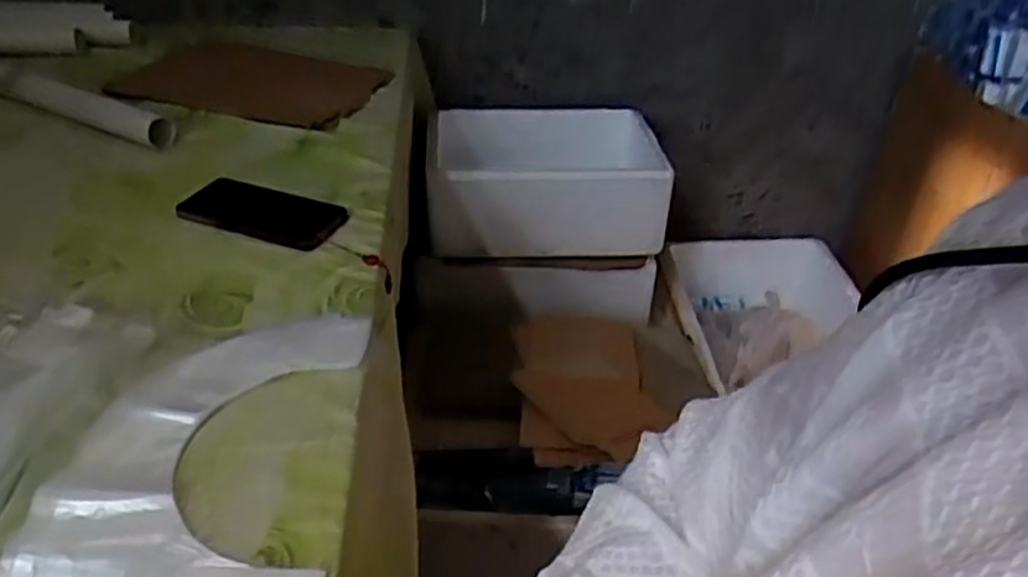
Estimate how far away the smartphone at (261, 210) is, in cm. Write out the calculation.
Edge pixels: (187, 197), (334, 234)
True span parallel to the image plane ≈ 15.9 cm
Span in pixels = sqrt((334 - 187)^2 + (234 - 197)^2) = 152 px
Focal length ≈ 790 px
Distance from the camera = focal length * true span / span in pixels = 790 * 15.9 / 152 = 82.6 cm
